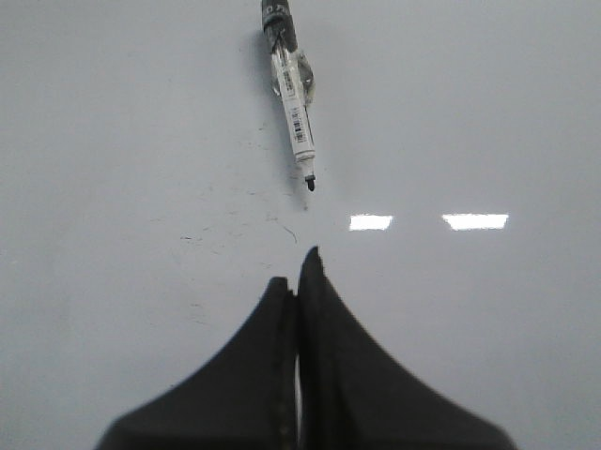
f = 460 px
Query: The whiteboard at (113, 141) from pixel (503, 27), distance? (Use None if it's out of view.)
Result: roughly 28.8 cm
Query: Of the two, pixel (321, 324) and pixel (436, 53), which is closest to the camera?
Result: pixel (321, 324)
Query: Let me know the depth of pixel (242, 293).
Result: roughly 31.4 cm
